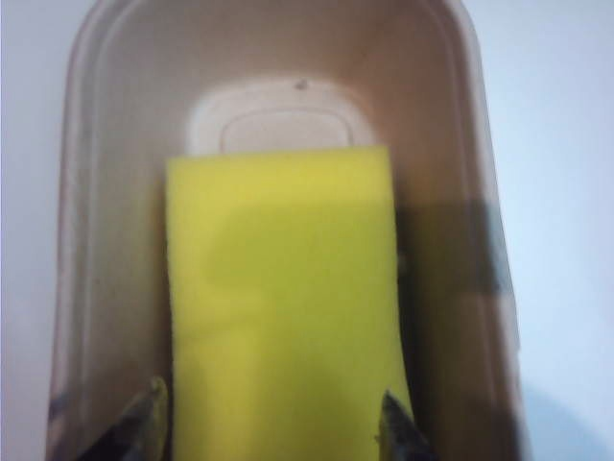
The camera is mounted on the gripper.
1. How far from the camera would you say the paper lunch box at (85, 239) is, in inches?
4.5 in
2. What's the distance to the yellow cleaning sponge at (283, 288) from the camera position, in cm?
12.0 cm
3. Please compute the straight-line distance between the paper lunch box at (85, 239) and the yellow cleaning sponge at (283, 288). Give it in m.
0.053 m
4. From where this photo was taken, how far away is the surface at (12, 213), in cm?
16.5 cm
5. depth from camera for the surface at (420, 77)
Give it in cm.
12.8 cm
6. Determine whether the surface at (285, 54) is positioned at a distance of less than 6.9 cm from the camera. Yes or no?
no
